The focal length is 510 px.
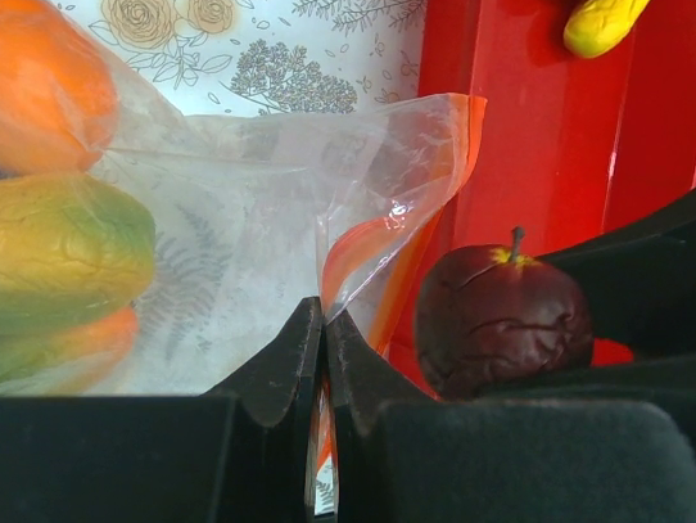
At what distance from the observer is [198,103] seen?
29.5 centimetres

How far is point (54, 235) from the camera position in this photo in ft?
0.606

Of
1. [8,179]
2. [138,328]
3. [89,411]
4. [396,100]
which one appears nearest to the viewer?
[89,411]

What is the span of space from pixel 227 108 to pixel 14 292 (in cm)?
17.0

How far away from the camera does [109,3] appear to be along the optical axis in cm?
26.2

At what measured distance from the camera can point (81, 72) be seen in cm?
20.3

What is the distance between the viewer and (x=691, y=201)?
19.9 cm

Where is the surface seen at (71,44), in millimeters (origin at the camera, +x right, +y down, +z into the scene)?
(-116, -91, 203)

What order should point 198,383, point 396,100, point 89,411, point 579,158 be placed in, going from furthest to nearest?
1. point 579,158
2. point 396,100
3. point 198,383
4. point 89,411

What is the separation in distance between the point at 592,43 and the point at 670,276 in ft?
0.955

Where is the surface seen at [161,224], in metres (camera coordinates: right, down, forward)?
(-0.112, -0.022, 0.296)

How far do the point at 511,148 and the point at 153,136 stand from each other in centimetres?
29.3

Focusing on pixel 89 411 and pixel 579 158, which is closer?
pixel 89 411

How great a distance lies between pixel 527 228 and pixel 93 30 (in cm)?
37.1

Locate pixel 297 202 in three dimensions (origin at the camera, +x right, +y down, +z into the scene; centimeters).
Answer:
(-3.4, -4.0, 33.8)

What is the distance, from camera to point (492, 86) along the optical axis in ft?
1.344

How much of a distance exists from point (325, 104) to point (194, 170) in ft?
0.330

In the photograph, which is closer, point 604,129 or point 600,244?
point 600,244

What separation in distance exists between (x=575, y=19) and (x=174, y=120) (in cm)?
33.5

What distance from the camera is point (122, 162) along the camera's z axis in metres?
0.278

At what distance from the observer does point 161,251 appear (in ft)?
0.980

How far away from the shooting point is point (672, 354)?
219 mm
